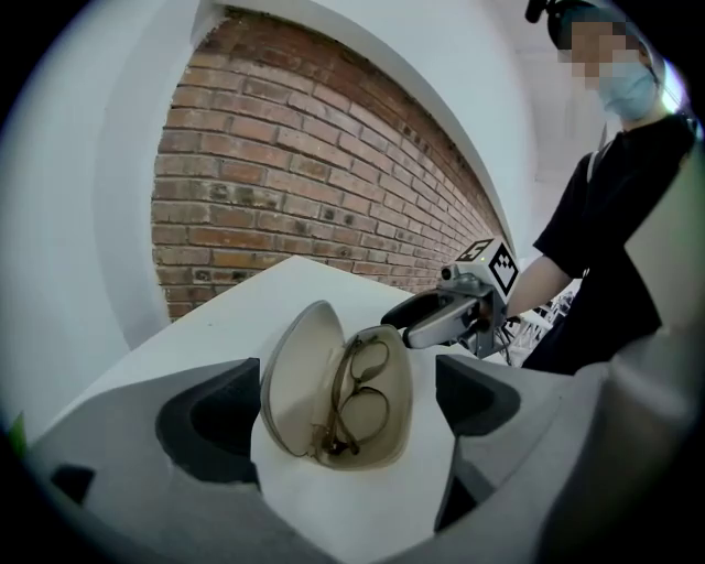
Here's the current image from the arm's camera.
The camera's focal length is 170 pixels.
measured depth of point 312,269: 450 mm
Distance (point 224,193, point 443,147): 927 mm
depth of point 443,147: 625 mm
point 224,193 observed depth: 332 mm
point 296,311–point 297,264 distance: 211 mm
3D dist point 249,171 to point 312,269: 311 mm
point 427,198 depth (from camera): 726 mm
